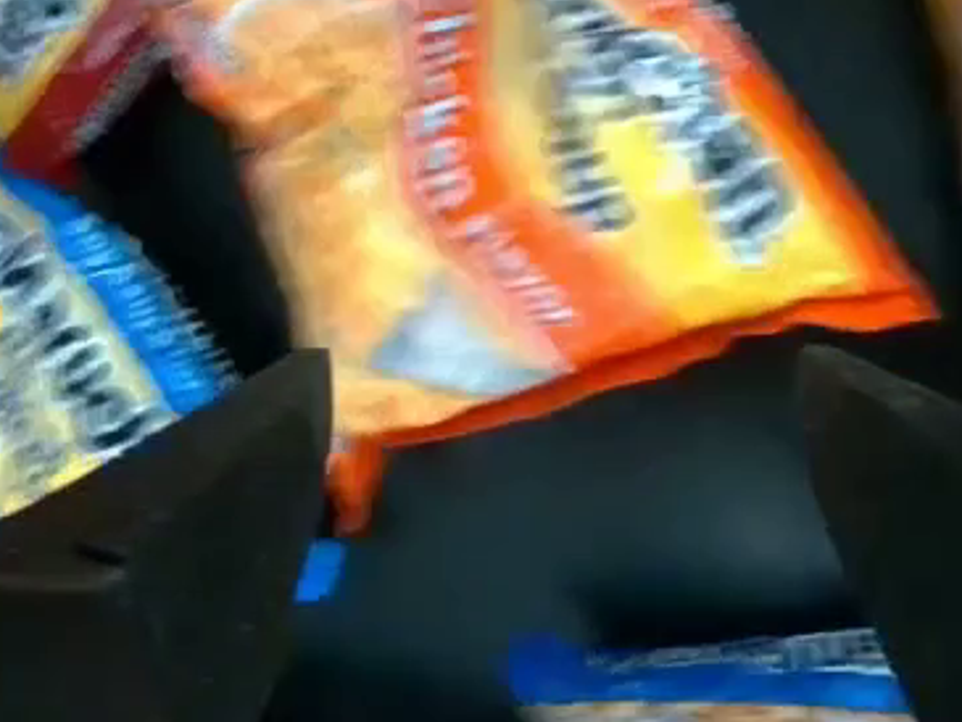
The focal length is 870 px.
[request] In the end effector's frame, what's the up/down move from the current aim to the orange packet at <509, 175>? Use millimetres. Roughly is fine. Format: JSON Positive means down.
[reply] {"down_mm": -13}
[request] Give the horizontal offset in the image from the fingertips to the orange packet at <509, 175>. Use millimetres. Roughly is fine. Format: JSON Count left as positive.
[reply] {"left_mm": 9}
